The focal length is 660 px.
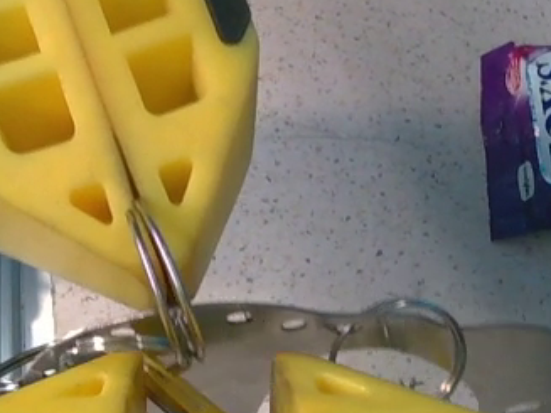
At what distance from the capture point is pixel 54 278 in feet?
1.292

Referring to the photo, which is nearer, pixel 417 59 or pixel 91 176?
pixel 91 176

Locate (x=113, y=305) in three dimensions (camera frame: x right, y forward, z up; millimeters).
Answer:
(-94, 380, -57)

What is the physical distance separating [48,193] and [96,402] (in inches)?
1.10

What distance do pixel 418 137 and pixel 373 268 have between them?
0.095m

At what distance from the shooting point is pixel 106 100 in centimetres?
9.0

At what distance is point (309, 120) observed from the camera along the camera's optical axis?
43.6cm

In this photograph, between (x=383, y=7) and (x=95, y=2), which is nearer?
(x=95, y=2)

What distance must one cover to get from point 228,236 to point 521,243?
163 mm

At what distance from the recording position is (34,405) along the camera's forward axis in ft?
0.244

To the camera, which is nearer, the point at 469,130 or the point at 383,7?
the point at 469,130

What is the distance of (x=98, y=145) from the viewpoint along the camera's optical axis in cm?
8.9

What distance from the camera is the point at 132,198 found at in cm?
9.0

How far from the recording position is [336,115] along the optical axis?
436 millimetres

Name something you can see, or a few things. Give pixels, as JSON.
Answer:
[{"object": "keyring", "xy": [164, 270]}]

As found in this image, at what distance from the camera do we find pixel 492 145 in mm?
409

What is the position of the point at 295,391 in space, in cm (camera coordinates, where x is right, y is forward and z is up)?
(0.2, 8.0, -2.1)

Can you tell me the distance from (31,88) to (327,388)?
2.21 inches
